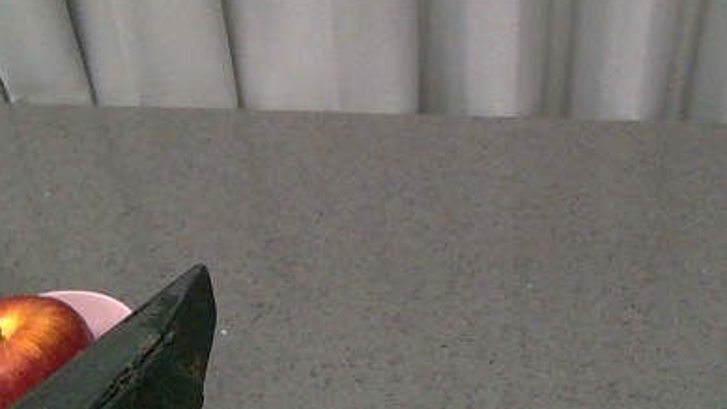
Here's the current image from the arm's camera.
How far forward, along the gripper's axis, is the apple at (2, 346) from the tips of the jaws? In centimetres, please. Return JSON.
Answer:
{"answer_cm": 17.3}
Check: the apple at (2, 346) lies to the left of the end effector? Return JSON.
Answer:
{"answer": true}
